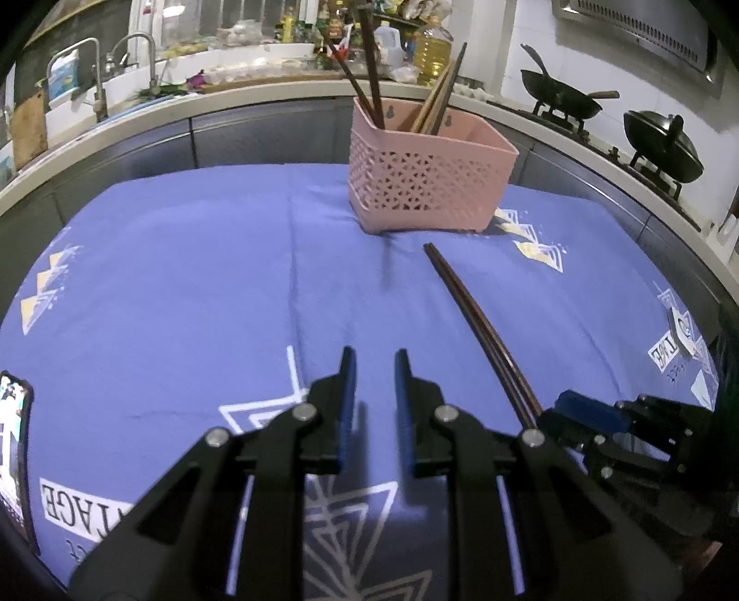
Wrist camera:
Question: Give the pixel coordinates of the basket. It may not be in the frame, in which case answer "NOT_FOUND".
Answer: <430, 180>

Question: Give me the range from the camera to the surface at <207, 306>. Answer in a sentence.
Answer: The surface at <207, 306> lies at roughly 0.184 metres from the camera.

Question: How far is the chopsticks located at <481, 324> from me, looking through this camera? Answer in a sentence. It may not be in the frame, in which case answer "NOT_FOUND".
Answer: From where the picture was taken, the chopsticks located at <481, 324> is about 0.205 metres away.

